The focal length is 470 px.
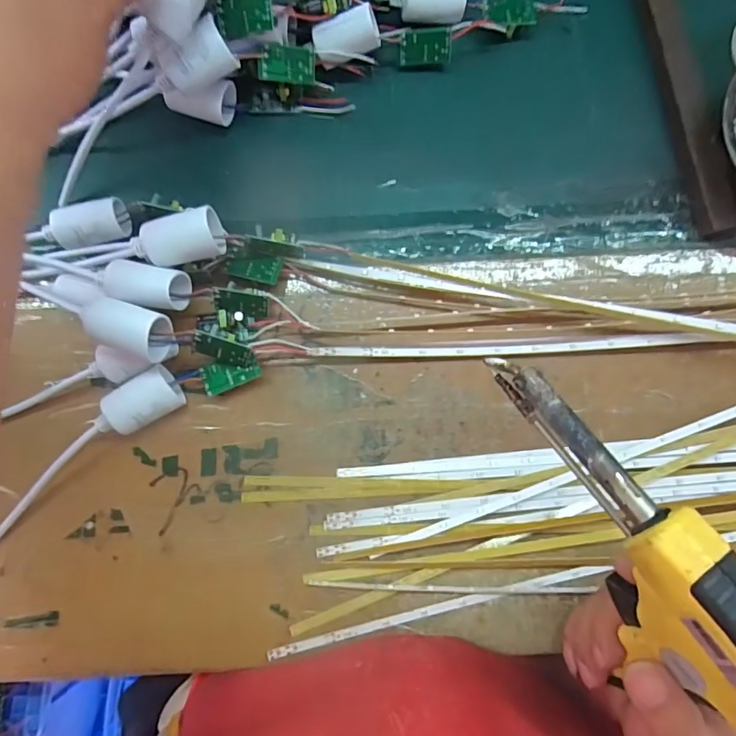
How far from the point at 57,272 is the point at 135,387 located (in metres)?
0.09

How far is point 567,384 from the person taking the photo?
325 millimetres

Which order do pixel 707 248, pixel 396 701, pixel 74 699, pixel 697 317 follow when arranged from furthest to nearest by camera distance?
pixel 74 699 > pixel 707 248 > pixel 697 317 > pixel 396 701

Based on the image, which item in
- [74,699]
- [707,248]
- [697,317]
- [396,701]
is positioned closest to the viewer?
[396,701]

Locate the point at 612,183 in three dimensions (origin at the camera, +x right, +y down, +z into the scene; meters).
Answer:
(0.175, -0.133, 0.341)

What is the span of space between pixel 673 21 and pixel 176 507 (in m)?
0.50

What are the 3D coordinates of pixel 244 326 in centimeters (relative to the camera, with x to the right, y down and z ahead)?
(-8.4, -2.8, 32.3)

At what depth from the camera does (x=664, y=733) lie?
21.0 centimetres

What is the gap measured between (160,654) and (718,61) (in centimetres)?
56.3

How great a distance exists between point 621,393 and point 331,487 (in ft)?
0.68

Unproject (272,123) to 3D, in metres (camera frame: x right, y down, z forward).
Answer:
(-0.070, -0.180, 0.349)

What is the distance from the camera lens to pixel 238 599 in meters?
0.31

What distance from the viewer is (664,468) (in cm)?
30.4

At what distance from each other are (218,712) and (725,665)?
0.862 feet

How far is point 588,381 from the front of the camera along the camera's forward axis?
0.32 m

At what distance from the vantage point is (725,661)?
182 mm

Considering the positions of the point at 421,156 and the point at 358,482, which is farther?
the point at 421,156

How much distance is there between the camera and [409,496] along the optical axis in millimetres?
313

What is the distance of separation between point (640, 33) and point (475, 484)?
354mm

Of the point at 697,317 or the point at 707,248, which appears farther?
the point at 707,248

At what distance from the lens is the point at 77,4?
213mm

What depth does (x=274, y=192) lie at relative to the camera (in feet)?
1.12

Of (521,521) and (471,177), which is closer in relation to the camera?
(521,521)
